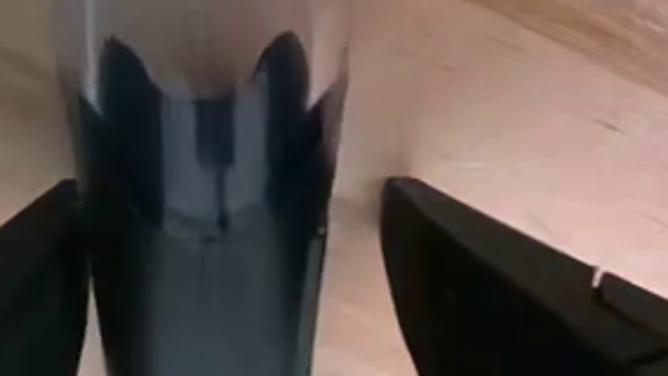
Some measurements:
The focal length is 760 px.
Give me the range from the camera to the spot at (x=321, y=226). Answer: 10.3 cm
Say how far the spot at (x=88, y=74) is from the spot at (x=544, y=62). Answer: 5.6 cm
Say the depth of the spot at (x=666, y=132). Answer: 10.7 cm
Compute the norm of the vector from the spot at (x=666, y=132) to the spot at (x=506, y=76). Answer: 2.2 cm
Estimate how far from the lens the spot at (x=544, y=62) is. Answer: 10.0 cm
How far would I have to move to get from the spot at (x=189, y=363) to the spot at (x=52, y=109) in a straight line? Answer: 3.8 cm
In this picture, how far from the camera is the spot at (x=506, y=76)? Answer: 10.0 cm
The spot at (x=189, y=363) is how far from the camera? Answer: 9.6 cm
